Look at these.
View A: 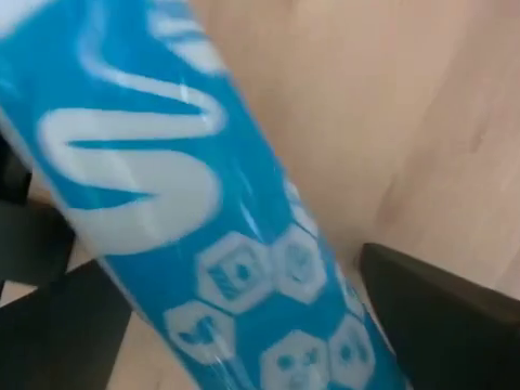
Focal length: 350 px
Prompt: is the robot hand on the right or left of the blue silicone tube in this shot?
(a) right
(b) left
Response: (a) right

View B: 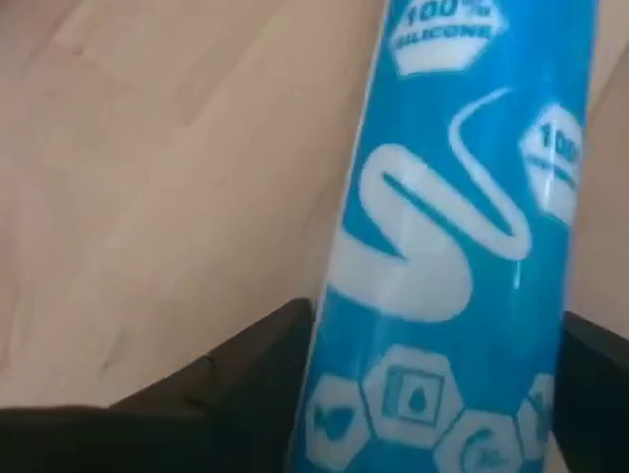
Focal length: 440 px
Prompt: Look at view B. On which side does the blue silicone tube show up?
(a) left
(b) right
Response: (b) right

